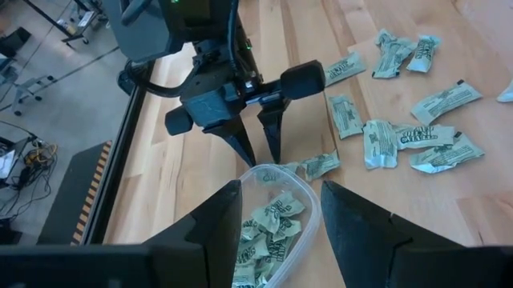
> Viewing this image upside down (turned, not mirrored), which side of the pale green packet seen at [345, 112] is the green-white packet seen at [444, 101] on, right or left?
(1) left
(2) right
1
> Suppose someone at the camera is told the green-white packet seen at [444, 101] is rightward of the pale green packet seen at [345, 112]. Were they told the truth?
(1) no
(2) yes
2
